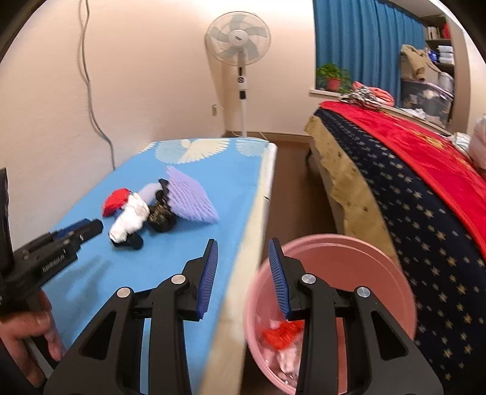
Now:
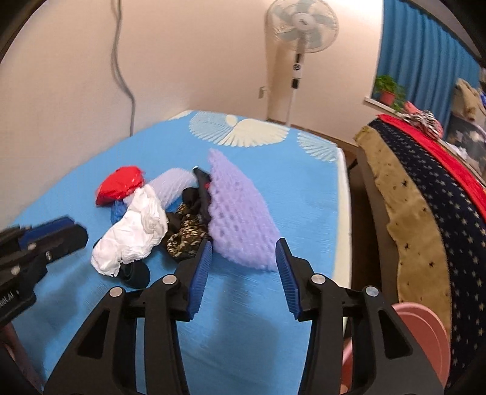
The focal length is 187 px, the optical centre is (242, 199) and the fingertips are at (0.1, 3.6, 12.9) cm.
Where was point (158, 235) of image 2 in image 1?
[145, 215]
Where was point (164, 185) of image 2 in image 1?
[145, 193]
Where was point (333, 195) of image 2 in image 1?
[254, 177]
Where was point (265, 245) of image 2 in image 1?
[199, 208]
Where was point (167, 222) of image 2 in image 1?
[148, 209]
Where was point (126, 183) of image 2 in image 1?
[121, 198]
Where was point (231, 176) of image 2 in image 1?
[180, 179]
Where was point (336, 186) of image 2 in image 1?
[258, 170]
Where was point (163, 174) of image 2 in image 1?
[143, 189]
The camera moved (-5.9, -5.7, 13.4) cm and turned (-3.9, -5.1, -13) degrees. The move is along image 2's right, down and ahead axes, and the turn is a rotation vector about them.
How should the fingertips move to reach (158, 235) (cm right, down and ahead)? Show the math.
Match in image 1: (145, 215)
Lens distortion: too large to triangulate
Depth by eye: about 14.4 cm
Right of the camera: about -7.1 cm
Down from the camera: about 3.0 cm
From the fingertips = (right, down, depth) - fingertips = (-7.1, 3.0, 14.4) - (0.1, 3.6, 12.9) = (-7.2, -0.6, 1.5) cm
Between the fingers? no
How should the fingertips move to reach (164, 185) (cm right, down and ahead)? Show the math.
Match in image 1: (145, 193)
Lens distortion: too large to triangulate
Depth by eye: about 21.4 cm
Right of the camera: about -9.5 cm
Down from the camera: about -1.8 cm
From the fingertips = (right, down, depth) - fingertips = (-9.5, -1.8, 21.4) - (0.1, 3.6, 12.9) = (-9.6, -5.4, 8.5) cm
Between the fingers? no
